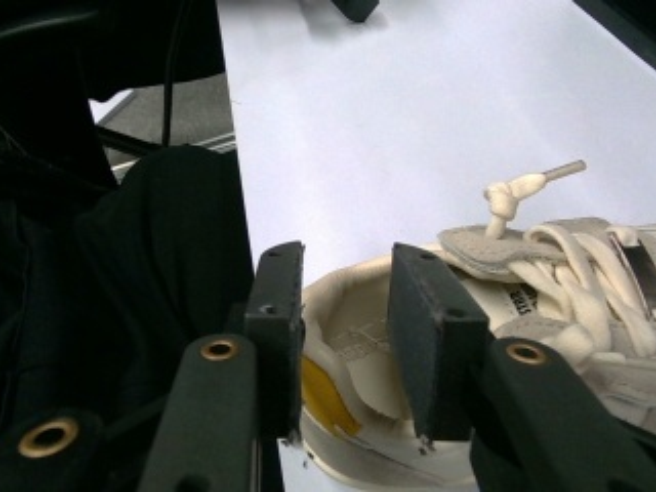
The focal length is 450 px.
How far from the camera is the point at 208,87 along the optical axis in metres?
1.380

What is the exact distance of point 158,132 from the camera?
51.29 inches

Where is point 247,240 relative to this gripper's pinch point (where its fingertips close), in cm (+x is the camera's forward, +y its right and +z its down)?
(20.7, -6.1, -1.0)

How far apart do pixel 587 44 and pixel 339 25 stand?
0.157 m

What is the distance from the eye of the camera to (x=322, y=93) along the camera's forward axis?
27.8 cm

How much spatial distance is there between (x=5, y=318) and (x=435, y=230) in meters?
0.235

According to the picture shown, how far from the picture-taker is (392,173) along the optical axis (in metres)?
0.229

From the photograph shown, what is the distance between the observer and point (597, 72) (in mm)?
240

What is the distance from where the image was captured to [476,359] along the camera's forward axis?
0.242ft

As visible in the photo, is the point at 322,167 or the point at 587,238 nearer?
the point at 587,238

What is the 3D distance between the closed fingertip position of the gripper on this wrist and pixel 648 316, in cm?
7.7

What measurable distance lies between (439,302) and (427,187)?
0.150 meters

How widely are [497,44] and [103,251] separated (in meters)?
0.292

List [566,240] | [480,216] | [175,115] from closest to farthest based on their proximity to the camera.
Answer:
[566,240], [480,216], [175,115]

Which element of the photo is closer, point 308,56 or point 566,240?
point 566,240

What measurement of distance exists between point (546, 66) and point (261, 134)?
6.45 inches

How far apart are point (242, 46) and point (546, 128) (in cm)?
21.9

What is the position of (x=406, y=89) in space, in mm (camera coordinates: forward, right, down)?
(265, 46, -92)

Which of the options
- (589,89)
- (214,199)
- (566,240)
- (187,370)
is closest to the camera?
(187,370)

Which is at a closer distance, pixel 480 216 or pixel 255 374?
pixel 255 374

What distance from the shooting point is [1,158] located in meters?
0.304

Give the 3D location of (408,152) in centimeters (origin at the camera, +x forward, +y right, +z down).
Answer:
(23.5, 4.2, -4.9)

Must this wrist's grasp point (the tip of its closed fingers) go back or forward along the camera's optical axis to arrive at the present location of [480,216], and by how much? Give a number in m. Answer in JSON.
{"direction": "forward", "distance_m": 0.092}

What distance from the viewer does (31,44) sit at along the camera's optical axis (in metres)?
0.322

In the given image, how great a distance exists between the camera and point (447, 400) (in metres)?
0.075

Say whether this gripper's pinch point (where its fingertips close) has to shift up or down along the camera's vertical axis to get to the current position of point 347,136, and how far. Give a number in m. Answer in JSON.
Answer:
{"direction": "up", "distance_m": 0.068}

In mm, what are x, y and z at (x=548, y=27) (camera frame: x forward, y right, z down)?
(270, 130, -129)
